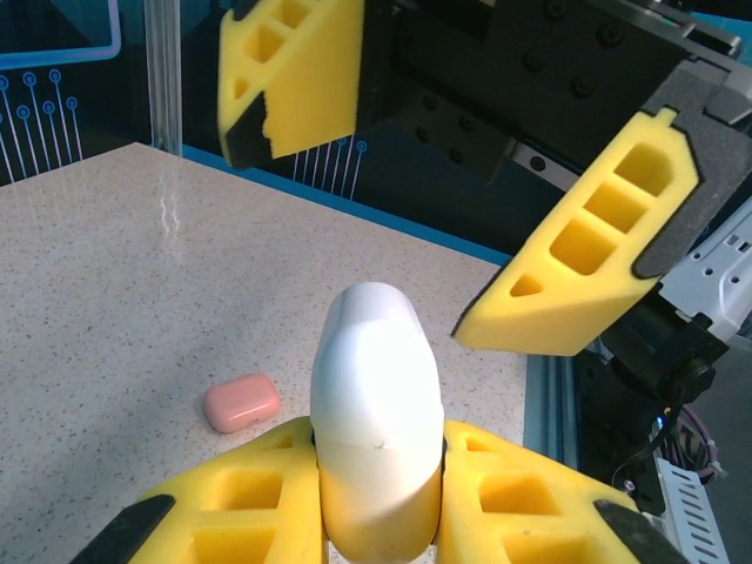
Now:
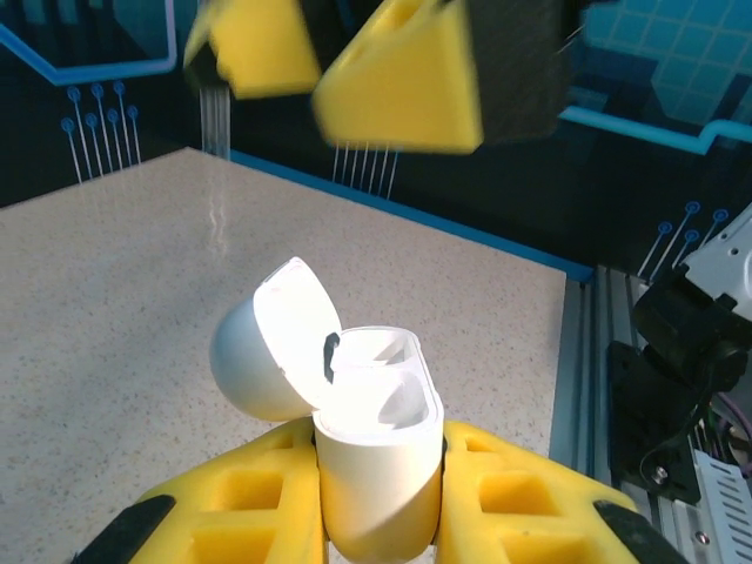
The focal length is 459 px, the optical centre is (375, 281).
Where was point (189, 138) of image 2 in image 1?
[137, 131]
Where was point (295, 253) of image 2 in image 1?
[256, 260]
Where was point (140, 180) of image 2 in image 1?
[82, 179]
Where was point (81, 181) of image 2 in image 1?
[14, 180]
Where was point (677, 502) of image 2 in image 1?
[644, 514]
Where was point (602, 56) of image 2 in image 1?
hidden
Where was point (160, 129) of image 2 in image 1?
[104, 122]
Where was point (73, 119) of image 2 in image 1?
[2, 111]
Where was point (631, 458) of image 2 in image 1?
[600, 471]
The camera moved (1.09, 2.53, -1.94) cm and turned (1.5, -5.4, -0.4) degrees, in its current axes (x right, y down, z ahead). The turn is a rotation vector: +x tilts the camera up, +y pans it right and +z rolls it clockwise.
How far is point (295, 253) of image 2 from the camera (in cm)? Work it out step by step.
Match in image 1: (256, 260)
Lens distortion: small
Without the rotation = (256, 260) rotated by (-1.5, 5.4, 0.4) degrees = (301, 272)
Shift in y = 272 - 253 = 19 px
Pixels from centre = 272 - 281 = -9 px
Depth = (focal length · move down - pixels from centre · move ahead) / shift = (459 · 2.53 - (-9) · (-1.94)) / 19 = (1161.27 - 17.46) / 19 = 1143.81 / 19 = 60.2 cm
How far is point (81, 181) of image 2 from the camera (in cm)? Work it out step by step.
Match in image 1: (14, 180)
Lens distortion: small
Without the rotation = (14, 180) rotated by (-1.5, 5.4, 0.4) degrees = (82, 196)
Shift in y = 196 - 181 = 15 px
Pixels from centre = 196 - 281 = -85 px
Depth = (focal length · move down - pixels from centre · move ahead) / shift = (459 · 2.53 - (-85) · (-1.94)) / 15 = (1161.27 - 164.9) / 15 = 996.37 / 15 = 66.4 cm
